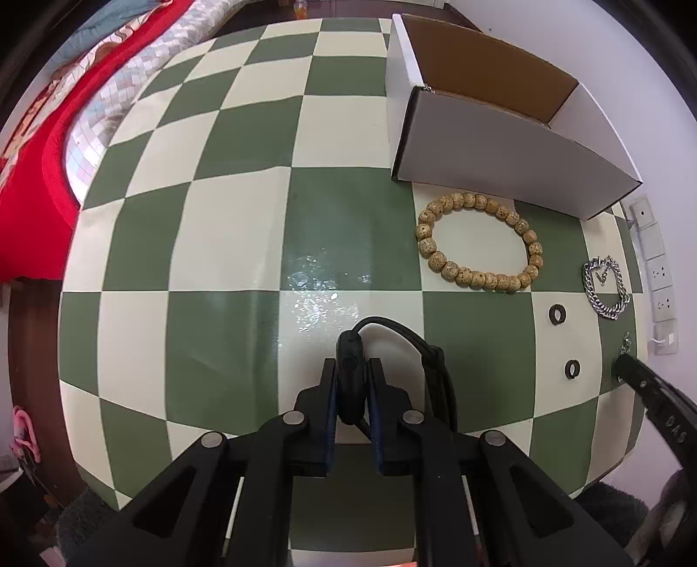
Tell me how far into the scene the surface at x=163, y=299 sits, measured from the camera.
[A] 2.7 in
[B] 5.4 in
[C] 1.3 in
B
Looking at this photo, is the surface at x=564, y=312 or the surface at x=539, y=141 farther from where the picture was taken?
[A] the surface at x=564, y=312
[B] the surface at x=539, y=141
A
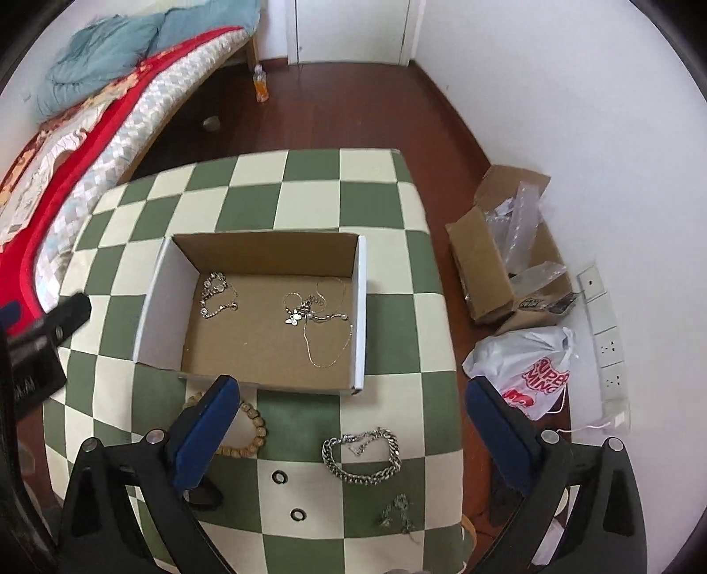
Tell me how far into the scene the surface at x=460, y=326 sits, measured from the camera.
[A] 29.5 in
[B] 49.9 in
A
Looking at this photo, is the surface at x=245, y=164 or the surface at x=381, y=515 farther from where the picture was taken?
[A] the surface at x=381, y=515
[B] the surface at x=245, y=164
B
